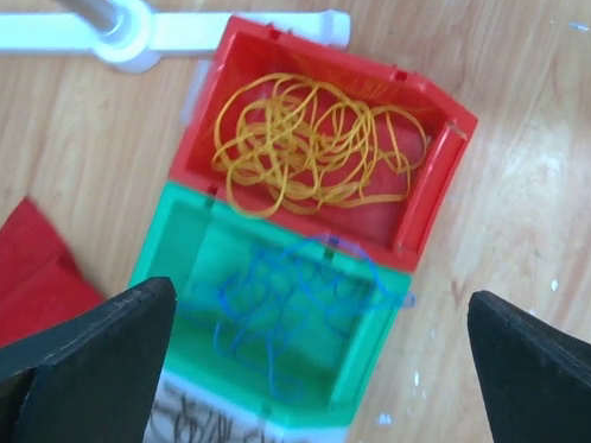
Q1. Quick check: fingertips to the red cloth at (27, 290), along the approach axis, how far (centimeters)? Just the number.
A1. 14.5

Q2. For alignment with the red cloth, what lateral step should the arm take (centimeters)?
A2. 24.4 left

